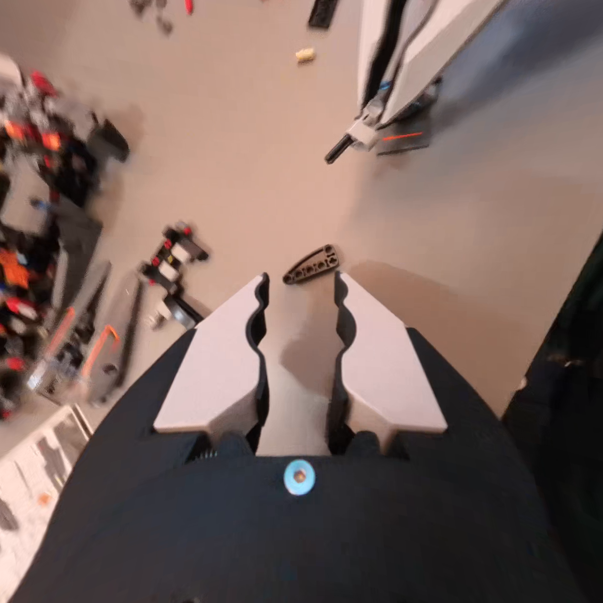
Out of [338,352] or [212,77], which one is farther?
[212,77]

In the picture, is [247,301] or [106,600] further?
[247,301]

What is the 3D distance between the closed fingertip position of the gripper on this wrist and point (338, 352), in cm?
5.7

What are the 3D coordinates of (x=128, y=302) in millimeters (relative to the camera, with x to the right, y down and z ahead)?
(-131, 1, 191)

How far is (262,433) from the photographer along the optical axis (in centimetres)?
17.5

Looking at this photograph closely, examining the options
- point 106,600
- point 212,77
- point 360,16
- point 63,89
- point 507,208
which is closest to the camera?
point 106,600

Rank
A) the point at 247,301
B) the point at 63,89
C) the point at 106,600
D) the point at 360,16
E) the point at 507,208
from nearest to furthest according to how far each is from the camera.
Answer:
the point at 106,600
the point at 247,301
the point at 507,208
the point at 360,16
the point at 63,89

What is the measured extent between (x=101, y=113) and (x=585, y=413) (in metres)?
0.409

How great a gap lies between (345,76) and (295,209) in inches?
3.84

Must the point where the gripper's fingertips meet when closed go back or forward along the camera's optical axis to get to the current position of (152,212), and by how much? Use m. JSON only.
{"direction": "forward", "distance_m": 0.049}

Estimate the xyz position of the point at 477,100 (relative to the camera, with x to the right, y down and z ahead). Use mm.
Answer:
(110, -126, 158)

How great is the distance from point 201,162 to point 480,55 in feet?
0.650

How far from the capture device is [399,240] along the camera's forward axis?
163 millimetres

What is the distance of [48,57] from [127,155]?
136 millimetres

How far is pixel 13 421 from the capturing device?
0.711 ft

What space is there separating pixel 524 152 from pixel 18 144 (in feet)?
1.171

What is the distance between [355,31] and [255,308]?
0.211 metres

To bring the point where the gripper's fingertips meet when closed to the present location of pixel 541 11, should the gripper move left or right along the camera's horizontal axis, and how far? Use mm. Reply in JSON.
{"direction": "right", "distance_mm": 145}

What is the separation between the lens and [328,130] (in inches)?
6.94

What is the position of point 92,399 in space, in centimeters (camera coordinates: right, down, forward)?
(-15.2, 7.1, 18.4)

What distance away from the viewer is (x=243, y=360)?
0.261ft

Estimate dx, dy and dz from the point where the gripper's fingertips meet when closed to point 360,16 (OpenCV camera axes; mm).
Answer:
(41, -182, 24)

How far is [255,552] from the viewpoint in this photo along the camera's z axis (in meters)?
0.040

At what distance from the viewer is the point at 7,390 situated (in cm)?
21.6

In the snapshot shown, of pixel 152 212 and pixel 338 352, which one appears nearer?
pixel 338 352

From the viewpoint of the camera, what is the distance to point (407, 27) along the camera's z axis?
16.6 centimetres

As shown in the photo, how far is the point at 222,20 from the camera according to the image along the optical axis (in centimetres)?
19.7
